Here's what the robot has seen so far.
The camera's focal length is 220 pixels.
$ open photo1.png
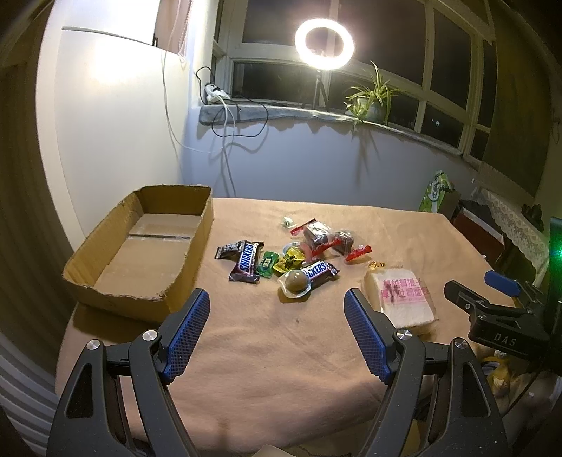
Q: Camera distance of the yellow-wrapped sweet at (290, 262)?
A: 0.303 m
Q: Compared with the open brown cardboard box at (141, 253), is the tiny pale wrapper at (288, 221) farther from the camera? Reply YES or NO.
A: YES
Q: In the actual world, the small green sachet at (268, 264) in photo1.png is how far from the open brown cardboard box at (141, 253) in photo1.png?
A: 0.209 m
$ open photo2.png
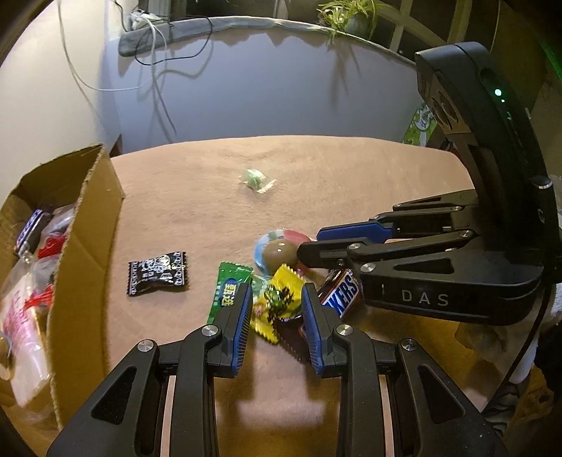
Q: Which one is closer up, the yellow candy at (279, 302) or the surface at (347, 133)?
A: the yellow candy at (279, 302)
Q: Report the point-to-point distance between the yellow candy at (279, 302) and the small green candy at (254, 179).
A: 0.120 m
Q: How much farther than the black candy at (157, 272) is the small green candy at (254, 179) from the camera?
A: 0.064 m
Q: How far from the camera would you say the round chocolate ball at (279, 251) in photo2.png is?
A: 0.148 m
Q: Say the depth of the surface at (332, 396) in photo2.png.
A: 0.107 m
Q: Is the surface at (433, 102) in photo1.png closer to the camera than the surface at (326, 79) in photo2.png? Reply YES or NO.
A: NO
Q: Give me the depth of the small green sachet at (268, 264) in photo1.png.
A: 0.306 m
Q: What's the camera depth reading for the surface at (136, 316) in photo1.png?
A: 0.194 m
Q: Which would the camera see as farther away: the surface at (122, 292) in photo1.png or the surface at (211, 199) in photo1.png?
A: the surface at (211, 199) in photo1.png
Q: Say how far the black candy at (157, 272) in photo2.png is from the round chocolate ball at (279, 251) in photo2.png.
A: 0.089 m
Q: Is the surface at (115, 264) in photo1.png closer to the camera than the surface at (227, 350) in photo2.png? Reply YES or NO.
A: NO
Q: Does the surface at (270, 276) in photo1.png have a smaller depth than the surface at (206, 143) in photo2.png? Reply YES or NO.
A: NO
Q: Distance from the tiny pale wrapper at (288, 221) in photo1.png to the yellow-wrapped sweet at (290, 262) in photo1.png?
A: 0.116 m
